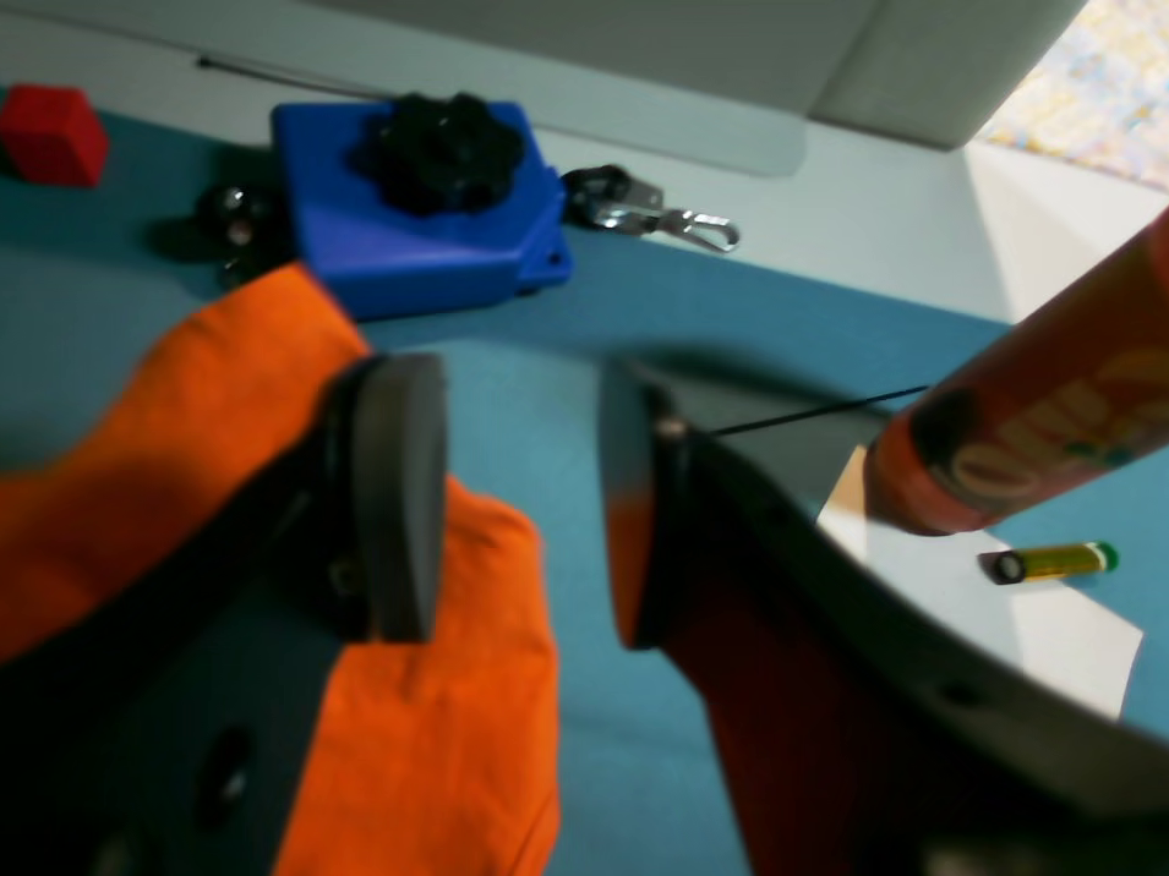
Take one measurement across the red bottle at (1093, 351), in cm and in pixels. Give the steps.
Real span ≈ 5.9 cm
Edge pixels: (1060, 294), (1151, 452)
Apparent span = √((1151 - 1060)² + (452 - 294)²) = 182 px
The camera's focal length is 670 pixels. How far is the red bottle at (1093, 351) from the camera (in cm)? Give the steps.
Distance = focal length × real span / apparent span = 670 × 5.9 / 182 = 21.7 cm
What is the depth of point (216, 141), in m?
0.350
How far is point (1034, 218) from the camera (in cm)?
42.4
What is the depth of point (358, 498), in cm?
8.5
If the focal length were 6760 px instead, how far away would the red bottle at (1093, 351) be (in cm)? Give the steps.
Distance = focal length × real span / apparent span = 6760 × 5.9 / 182 = 219.1 cm
